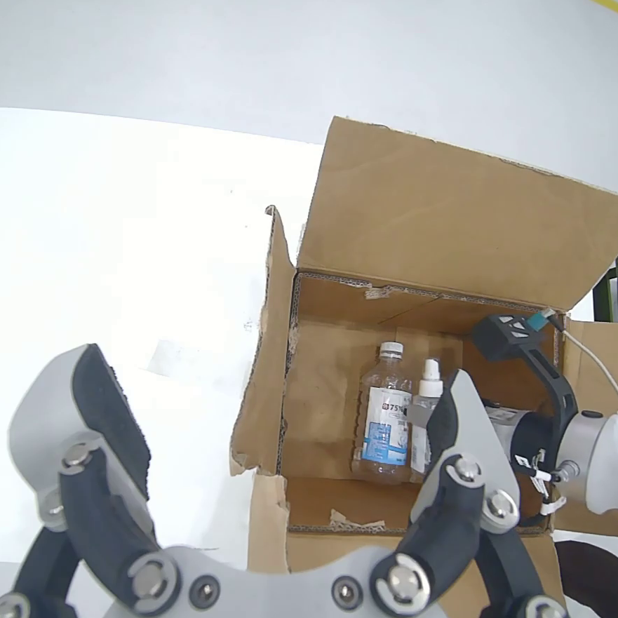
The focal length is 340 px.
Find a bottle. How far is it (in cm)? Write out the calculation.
Position in the image: (386, 390)
Opposite edges: (380, 482), (384, 342)
Span in pixels = √((384 − 380)² + (482 − 342)²) = 140 px
Actual span ≈ 17.9 cm
Distance = focal length × actual span / span in pixels = 340 × 17.9 / 140 = 43.5 cm
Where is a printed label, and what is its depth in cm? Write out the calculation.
Position in the image: (386, 438)
Opposite edges: (383, 462), (390, 389)
Span in pixels = √((390 − 383)² + (462 − 389)²) = 73 px
Actual span ≈ 8.9 cm
Distance = focal length × actual span / span in pixels = 340 × 8.9 / 73 = 41.5 cm
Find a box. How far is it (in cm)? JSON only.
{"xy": [423, 238], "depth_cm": 28.7}
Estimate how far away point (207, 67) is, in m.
1.113
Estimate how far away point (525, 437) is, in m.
0.294
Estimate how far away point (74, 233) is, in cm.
43.0
